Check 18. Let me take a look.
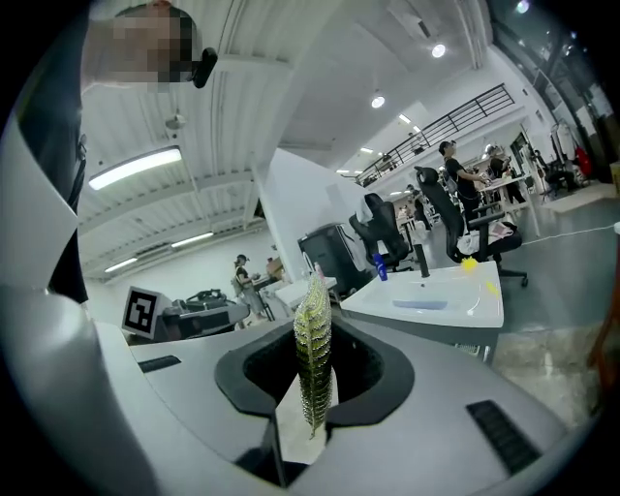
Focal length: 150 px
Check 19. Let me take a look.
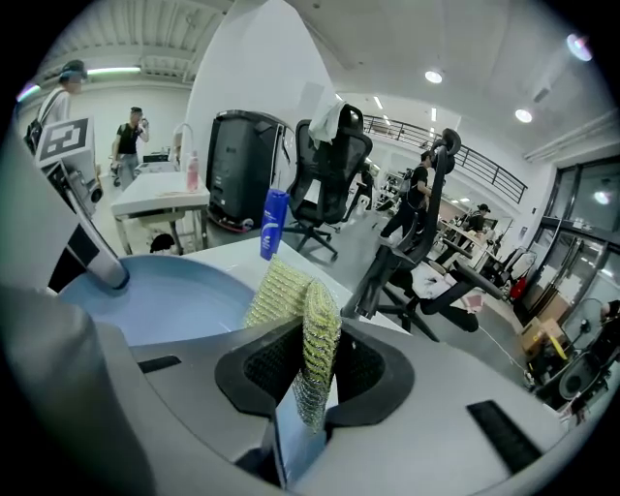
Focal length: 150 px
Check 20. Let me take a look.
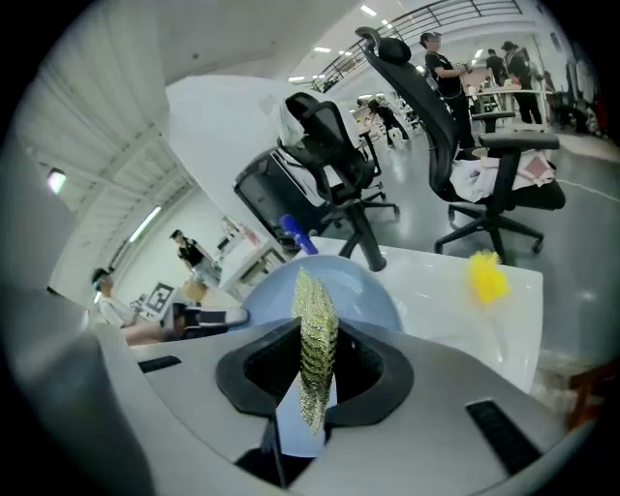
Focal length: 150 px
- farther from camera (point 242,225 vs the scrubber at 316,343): Point 242,225
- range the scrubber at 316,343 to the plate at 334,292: 0.5 ft
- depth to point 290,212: 4.8 ft
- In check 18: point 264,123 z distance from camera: 4.8 ft
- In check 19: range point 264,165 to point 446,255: 5.3 ft
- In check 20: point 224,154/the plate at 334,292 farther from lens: Point 224,154
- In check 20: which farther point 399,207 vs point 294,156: Point 399,207
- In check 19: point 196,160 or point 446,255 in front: Point 196,160
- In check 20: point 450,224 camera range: 2.8 ft
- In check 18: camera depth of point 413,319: 1.5 ft
